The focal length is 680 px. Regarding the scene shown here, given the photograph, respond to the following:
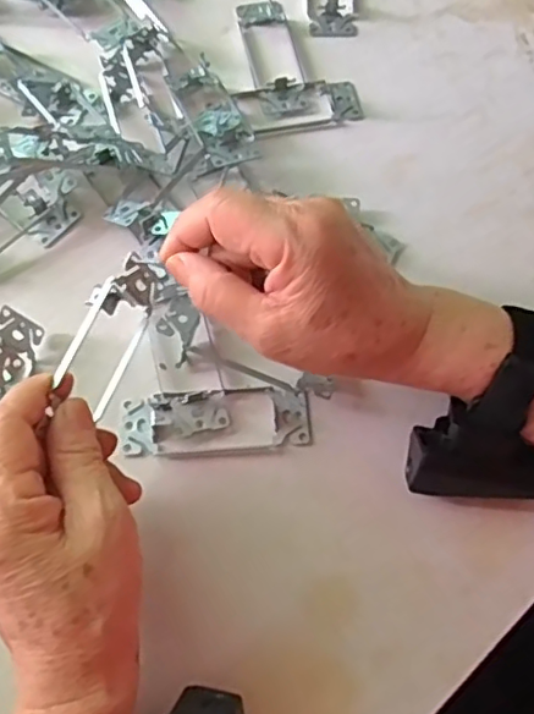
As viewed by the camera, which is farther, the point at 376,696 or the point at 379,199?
the point at 379,199

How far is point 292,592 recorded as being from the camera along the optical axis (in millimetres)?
370

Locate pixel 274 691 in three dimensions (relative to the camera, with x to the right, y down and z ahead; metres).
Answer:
(0.004, 0.166, 0.353)

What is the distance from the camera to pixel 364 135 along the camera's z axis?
464mm

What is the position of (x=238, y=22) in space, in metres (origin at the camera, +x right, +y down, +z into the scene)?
(-0.021, -0.250, 0.495)

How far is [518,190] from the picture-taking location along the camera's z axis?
45.4 cm

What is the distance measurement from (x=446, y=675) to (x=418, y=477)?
9.8 cm

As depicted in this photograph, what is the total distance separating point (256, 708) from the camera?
350mm

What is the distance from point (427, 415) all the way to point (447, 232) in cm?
12.7

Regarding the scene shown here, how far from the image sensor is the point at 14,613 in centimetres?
28.2

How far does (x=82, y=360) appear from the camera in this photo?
16.32 inches

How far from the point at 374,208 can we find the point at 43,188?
213mm

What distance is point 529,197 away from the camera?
1.486 feet

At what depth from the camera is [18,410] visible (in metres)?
0.304

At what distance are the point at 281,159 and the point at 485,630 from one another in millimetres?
306

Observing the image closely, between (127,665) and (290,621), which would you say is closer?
(127,665)

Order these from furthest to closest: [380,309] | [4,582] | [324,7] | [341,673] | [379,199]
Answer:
[324,7] → [379,199] → [341,673] → [380,309] → [4,582]

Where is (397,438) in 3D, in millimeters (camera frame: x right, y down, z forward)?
(74, 46, 394)

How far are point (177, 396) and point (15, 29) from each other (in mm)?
317

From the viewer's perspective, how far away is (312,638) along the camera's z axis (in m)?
0.363

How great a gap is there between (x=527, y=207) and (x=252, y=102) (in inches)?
7.86

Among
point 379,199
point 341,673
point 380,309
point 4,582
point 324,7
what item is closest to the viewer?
point 4,582

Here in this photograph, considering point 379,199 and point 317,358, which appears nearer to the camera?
point 317,358
